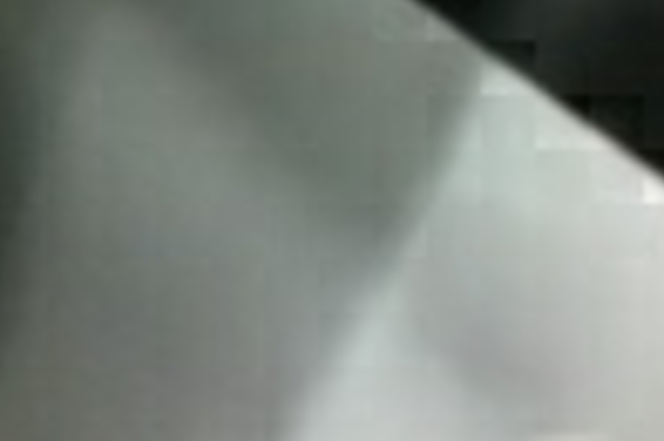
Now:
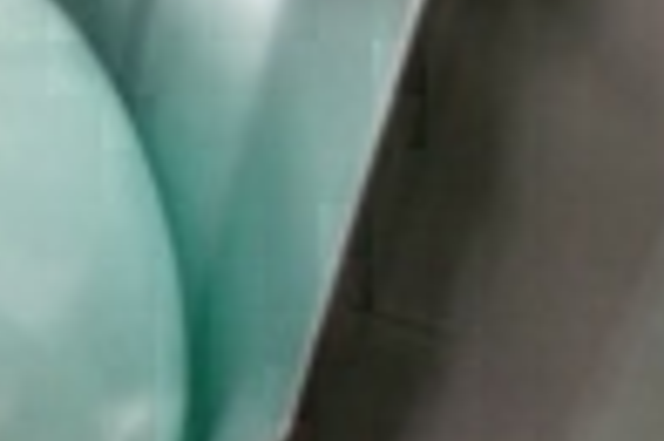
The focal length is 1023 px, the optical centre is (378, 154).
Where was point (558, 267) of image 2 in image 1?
[73, 332]
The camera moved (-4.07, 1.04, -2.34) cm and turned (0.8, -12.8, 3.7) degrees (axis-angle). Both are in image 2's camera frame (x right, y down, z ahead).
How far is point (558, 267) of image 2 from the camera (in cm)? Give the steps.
Same point in image 1: (73, 332)
Lens distortion: small
Corrected for the turn = (73, 332) rotated by (-0.8, 12.8, -3.7) degrees = (321, 351)
Disparity in x = 321 - 558 = -237 px
Pixels from centre = 321 - 378 = -57 px
Depth = (focal length × move right - pixels from centre × move ahead) / disparity = (1023 × (-4.07) - (-57) × (-2.34)) / (-237) = (-4163.61 - 133.38) / (-237) = -4296.99 / (-237) = 18.1 cm
